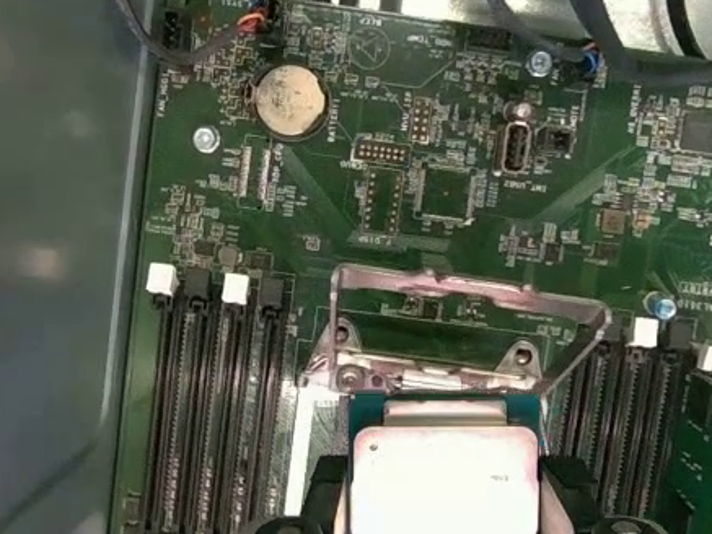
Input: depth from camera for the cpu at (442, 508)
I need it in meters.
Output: 0.15 meters.
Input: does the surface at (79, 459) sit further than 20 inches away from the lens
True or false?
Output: False.
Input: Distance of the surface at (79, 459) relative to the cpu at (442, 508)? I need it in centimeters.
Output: 10 centimeters.
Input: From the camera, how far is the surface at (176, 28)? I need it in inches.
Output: 7 inches.
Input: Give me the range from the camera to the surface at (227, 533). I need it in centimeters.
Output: 21 centimeters.
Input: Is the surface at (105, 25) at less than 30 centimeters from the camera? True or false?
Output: True.
